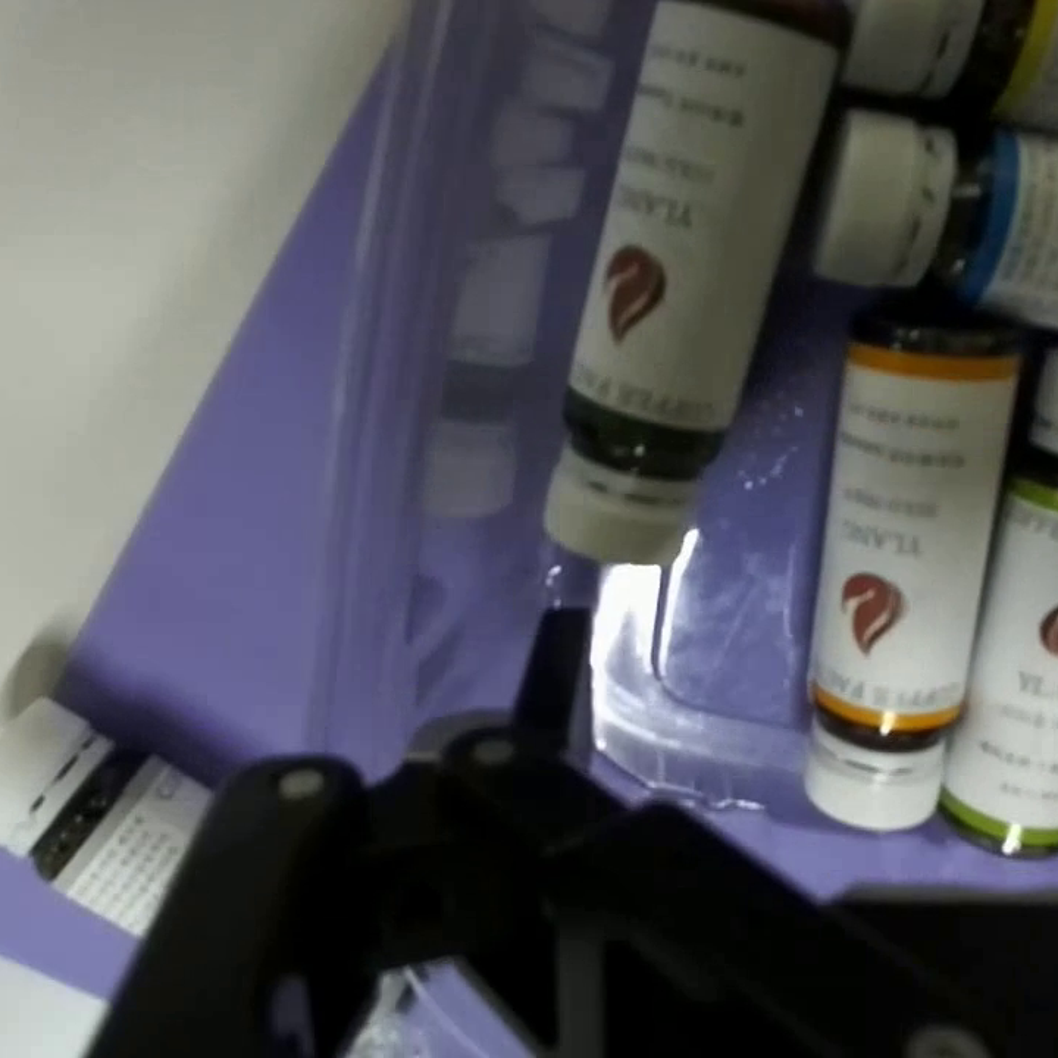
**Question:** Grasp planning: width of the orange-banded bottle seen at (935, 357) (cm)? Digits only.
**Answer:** 2.3

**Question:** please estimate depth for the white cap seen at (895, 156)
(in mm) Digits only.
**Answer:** 134

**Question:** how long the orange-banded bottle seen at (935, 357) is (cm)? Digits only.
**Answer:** 8.1

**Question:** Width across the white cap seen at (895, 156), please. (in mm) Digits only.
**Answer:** 16

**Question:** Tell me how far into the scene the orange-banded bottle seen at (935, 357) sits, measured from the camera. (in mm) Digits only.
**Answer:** 142

